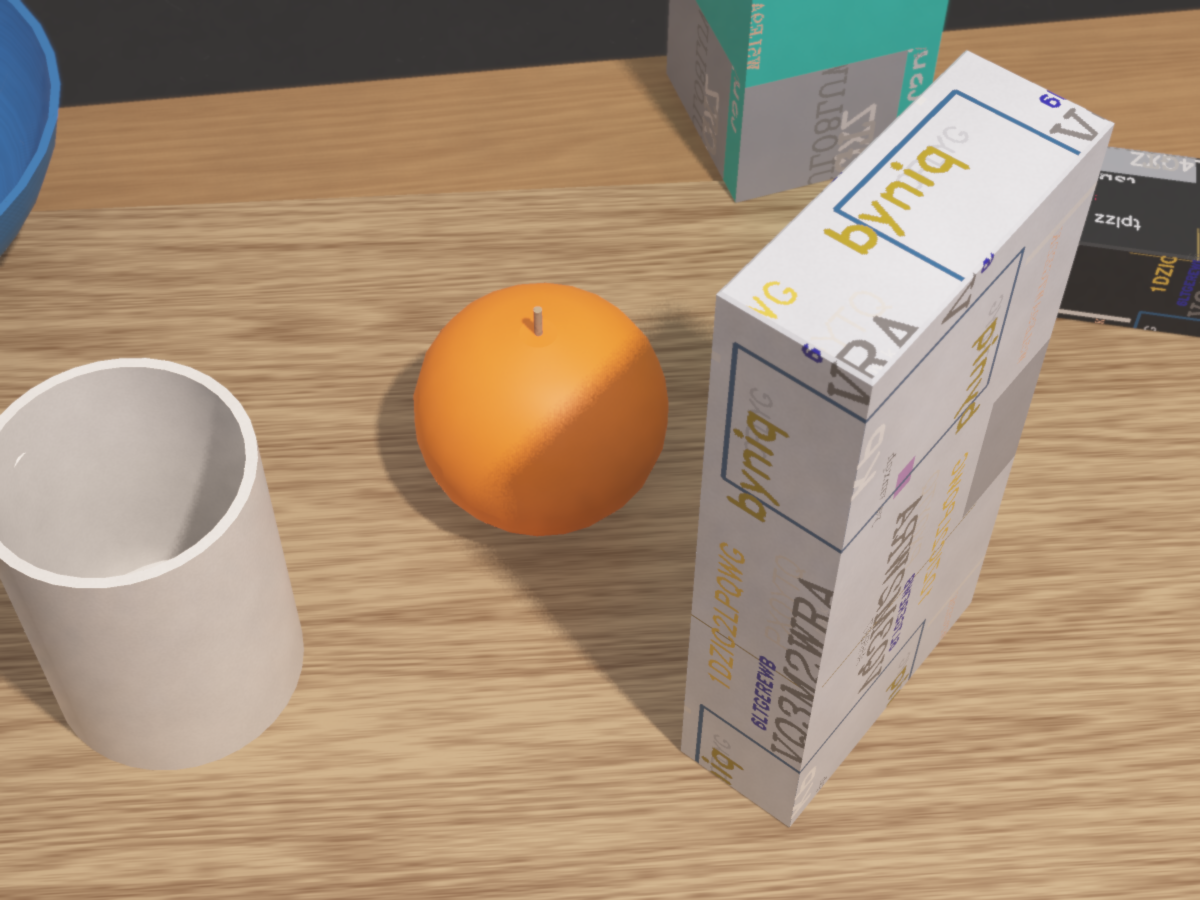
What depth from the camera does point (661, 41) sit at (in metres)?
1.992

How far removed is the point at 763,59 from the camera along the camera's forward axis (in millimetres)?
617

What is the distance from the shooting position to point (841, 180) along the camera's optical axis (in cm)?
39.9

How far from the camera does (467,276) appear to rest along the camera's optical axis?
2.125 ft

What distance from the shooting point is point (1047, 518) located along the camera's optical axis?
1.926 feet

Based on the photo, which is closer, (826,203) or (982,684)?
(826,203)

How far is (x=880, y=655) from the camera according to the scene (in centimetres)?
50.2

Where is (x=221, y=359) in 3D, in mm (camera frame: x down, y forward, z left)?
(-30, 625, 126)

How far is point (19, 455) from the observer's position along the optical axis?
49.9 centimetres

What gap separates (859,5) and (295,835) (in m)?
0.317

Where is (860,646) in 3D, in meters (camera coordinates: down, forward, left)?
(0.050, 0.477, -0.066)

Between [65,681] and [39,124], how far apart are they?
22.2 cm

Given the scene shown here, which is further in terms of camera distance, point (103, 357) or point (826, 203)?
point (103, 357)

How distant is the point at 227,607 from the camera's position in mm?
488

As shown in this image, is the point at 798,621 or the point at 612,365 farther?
the point at 612,365

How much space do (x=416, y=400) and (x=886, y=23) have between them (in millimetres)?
207

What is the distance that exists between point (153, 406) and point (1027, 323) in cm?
23.5

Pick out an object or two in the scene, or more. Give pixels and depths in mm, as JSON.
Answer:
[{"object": "box", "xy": [874, 421], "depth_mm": 380}]
